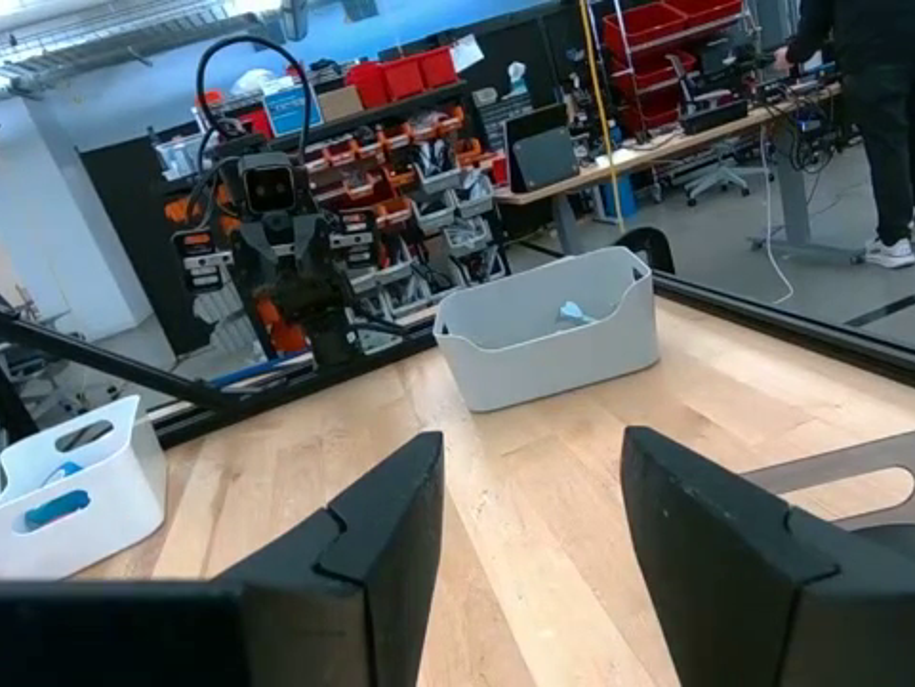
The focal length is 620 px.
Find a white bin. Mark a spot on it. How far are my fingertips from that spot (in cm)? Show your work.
Where the fingertips would meet: at (532, 453), depth ≈ 10.9 cm
White bin: at (521, 355), depth ≈ 52.3 cm
Ahead = object depth - fingertip depth = 52.3 - 10.9 = 41.4 cm
Right of the fingertips ≈ 3.1 cm
Down from the fingertips ≈ -1.2 cm
Straight-line distance = √(ahead² + right² + down²) = √(41.4² + 3.1² + (-1.2)²) = 41.5 cm
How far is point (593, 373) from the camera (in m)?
0.532
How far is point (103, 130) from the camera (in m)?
4.478
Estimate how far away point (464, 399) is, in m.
0.557
